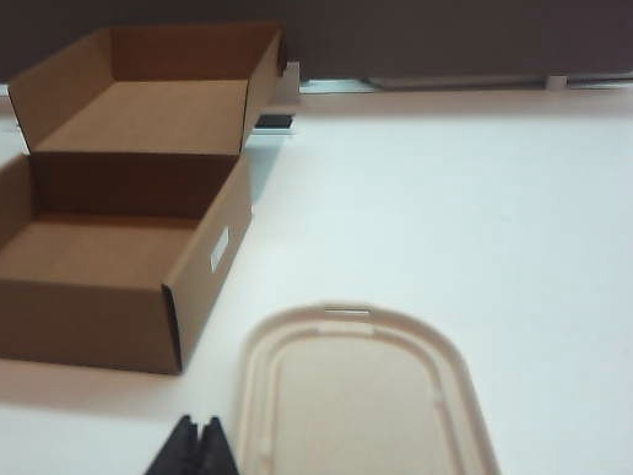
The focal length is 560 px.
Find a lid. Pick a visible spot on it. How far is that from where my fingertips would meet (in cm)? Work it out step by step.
Where the fingertips would meet: at (201, 440), depth ~ 9.6 cm
Lid: at (360, 420), depth ~ 29.1 cm
Forward = object depth - fingertip depth = 29.1 - 9.6 = 19.5 cm
Right of the fingertips ~ 6.4 cm
Down from the fingertips ~ 6.6 cm
Distance = sqrt(forward**2 + right**2 + down**2) = sqrt(19.5**2 + 6.4**2 + 6.6**2) = 21.6 cm
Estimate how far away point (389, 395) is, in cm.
30.3
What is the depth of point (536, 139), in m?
0.586
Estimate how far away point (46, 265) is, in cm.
43.7
